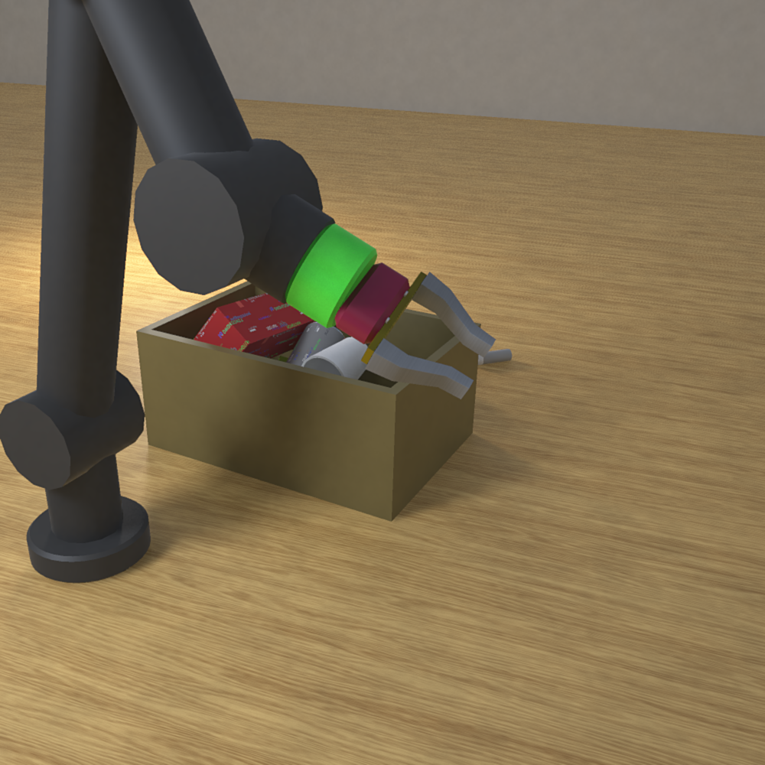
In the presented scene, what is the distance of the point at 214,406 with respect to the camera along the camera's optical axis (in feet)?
3.568

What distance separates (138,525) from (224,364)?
226mm

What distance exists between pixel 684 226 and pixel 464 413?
1487mm

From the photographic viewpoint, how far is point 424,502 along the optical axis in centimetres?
105.9

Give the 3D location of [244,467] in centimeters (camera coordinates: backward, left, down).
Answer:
(-110.3, 18.0, 11.1)

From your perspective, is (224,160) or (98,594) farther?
(98,594)

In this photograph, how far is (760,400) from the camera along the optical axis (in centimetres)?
135.3

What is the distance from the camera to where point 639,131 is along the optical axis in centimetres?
403.9

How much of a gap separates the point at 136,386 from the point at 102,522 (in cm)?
46.7

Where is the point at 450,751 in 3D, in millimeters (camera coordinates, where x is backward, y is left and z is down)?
(-713, -58, 311)

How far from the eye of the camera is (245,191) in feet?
1.939

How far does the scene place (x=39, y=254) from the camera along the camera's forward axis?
1982mm

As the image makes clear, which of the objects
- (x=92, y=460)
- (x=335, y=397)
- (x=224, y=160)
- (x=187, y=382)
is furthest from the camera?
(x=187, y=382)

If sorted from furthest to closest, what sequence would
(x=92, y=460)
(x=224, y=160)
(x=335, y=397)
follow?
(x=335, y=397)
(x=92, y=460)
(x=224, y=160)

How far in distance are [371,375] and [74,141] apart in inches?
25.17

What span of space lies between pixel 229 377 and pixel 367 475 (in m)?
0.214

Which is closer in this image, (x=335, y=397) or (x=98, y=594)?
(x=98, y=594)

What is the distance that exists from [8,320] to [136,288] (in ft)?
0.906

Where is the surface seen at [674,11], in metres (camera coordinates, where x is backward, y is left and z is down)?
(-3.918, -1.353, -1.718)

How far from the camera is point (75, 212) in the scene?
28.73 inches

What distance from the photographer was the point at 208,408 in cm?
109.4

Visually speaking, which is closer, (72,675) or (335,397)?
(72,675)

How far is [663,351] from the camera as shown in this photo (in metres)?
1.531
